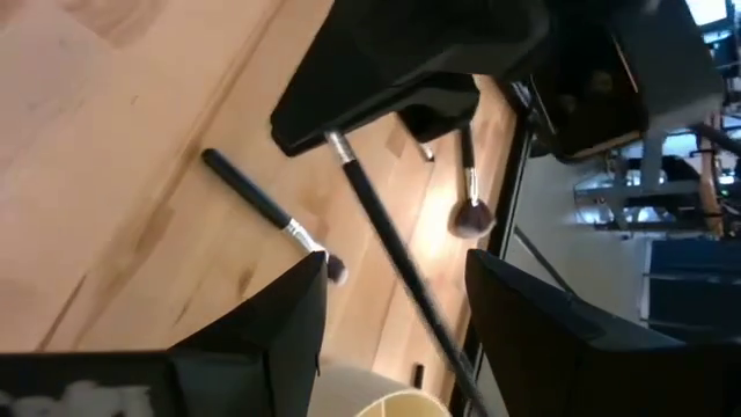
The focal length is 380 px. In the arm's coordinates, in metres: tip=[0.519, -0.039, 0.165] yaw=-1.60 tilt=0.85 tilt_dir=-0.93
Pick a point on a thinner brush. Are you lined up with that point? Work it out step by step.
Thinner brush: pixel (235, 178)
Going straight down, the gripper lands at: (202, 258)
Offset right in the image ≈ 0.015 m
Offset up in the image ≈ 0.051 m
Image right, in the arm's axes = (cos(yaw), sin(yaw)) = (cos(-1.60), sin(-1.60)) = (-0.029, -1.000)
Image up, in the arm's axes = (-sin(yaw), cos(yaw)) = (1.000, -0.029)
Move = offset right * image right + offset up * image up = 0.015 * (-0.029, -1.000) + 0.051 * (1.000, -0.029) = (0.051, -0.016) m
Goal = tip + move = (0.519, -0.039) + (0.051, -0.016) = (0.570, -0.055) m
Length of the move = sqrt(0.051^2 + (-0.016)^2) = 0.053 m
Lined up (within 0.02 m)? 0.053 >= 0.02, so no
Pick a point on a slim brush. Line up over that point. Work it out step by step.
Slim brush: pixel (471, 219)
Going straight down, the gripper lands at: (202, 258)
Offset right in the image ≈ 0.294 m
Offset up in the image ≈ 0.043 m
Image right, in the arm's axes = (cos(yaw), sin(yaw)) = (cos(-1.60), sin(-1.60)) = (-0.029, -1.000)
Image up, in the arm's axes = (-sin(yaw), cos(yaw)) = (1.000, -0.029)
Move = offset right * image right + offset up * image up = 0.294 * (-0.029, -1.000) + 0.043 * (1.000, -0.029) = (0.034, -0.295) m
Goal = tip + move = (0.519, -0.039) + (0.034, -0.295) = (0.553, -0.334) m
Length of the move = sqrt(0.034^2 + (-0.295)^2) = 0.297 m
Lined up already (within 0.02 m)? 0.297 >= 0.02, so no
